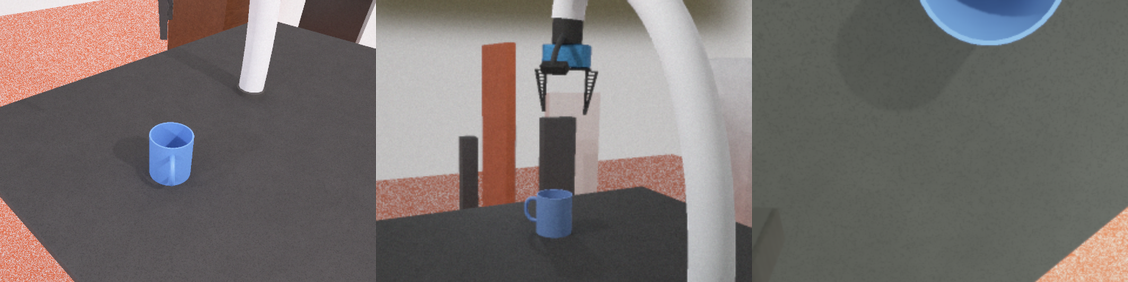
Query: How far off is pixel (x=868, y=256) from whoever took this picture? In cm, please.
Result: Roughly 52.5 cm.
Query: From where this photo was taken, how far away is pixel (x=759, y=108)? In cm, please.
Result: Somewhere near 44.1 cm.
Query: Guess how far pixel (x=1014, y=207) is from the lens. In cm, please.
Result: It's roughly 49.0 cm from the lens.
